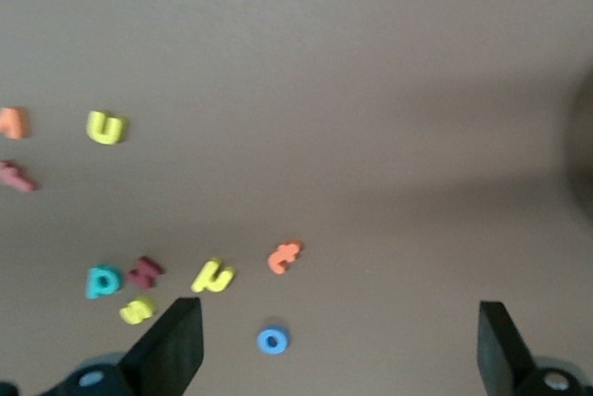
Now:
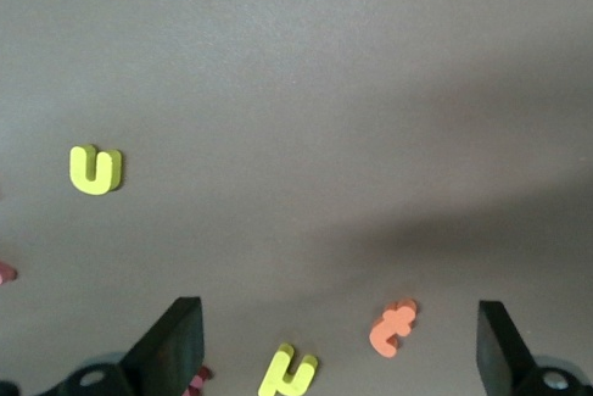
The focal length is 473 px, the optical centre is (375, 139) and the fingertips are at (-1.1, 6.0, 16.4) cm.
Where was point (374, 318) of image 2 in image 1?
[272, 249]
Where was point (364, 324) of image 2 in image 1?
[265, 251]
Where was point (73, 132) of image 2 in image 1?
[95, 100]
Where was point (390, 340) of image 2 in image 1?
[280, 263]
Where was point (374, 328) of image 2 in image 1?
[271, 255]
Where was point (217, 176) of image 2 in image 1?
[189, 144]
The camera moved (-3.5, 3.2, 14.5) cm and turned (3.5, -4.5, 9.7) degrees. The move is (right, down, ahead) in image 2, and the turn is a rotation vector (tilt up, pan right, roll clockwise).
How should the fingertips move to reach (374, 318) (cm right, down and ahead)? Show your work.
Match in image 1: (272, 249)
Lens distortion: small
Without the rotation = (272, 249) rotated by (-3.5, 4.5, -9.7) degrees = (331, 291)
Parallax in x = 331 - 374 = -43 px
Pixels from centre = 331 - 375 = -44 px
Depth = (focal length · move right - pixels from centre · move ahead) / parallax = (473 · (-3.5) - (-44) · 14.5) / (-43) = (-1655.5 - (-638)) / (-43) = -1017.5 / (-43) = 23.7 cm
Right of the camera = (x - centre x) · depth / focal length = (374 - 375) · 23.7 / 473 = -0.1 cm
Down from the camera = (y - centre y) · depth / focal length = (318 - 139) · 23.7 / 473 = 9.0 cm
From the fingertips = (right, down, depth) - fingertips = (-0.1, 9.0, 23.7) - (-1.1, 6.0, 16.4) = (1.0, 3.0, 7.3) cm
Between the fingers? no
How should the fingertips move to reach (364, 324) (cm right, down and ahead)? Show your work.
Match in image 1: (265, 251)
Lens distortion: small
Without the rotation = (265, 251) rotated by (-3.5, 4.5, -9.7) degrees = (325, 294)
Parallax in x = 325 - 364 = -39 px
Pixels from centre = 325 - 375 = -50 px
Depth = (focal length · move right - pixels from centre · move ahead) / parallax = (473 · (-3.5) - (-50) · 14.5) / (-39) = (-1655.5 - (-725)) / (-39) = -930.5 / (-39) = 23.9 cm
Right of the camera = (x - centre x) · depth / focal length = (364 - 375) · 23.9 / 473 = -0.6 cm
Down from the camera = (y - centre y) · depth / focal length = (324 - 139) · 23.9 / 473 = 9.3 cm
From the fingertips = (right, down, depth) - fingertips = (-0.6, 9.3, 23.9) - (-1.1, 6.0, 16.4) = (0.5, 3.3, 7.5) cm
Between the fingers? no
